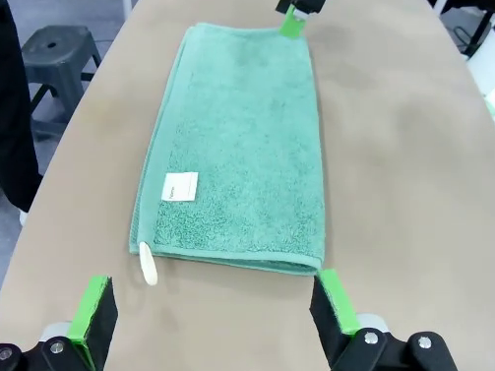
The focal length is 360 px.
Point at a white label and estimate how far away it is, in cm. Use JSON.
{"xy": [180, 187], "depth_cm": 32.9}
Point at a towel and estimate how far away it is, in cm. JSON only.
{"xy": [239, 139], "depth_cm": 36.7}
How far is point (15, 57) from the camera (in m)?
0.684
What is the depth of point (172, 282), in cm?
28.8
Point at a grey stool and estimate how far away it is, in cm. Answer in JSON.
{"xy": [58, 45], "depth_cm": 118.4}
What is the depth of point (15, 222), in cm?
124.7
